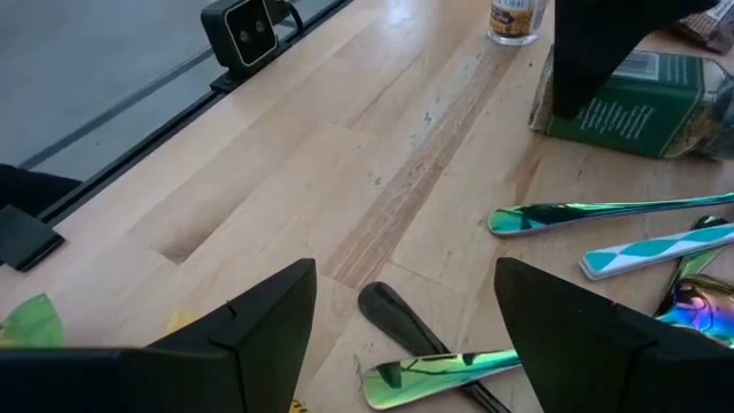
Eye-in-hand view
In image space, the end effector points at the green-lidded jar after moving up.
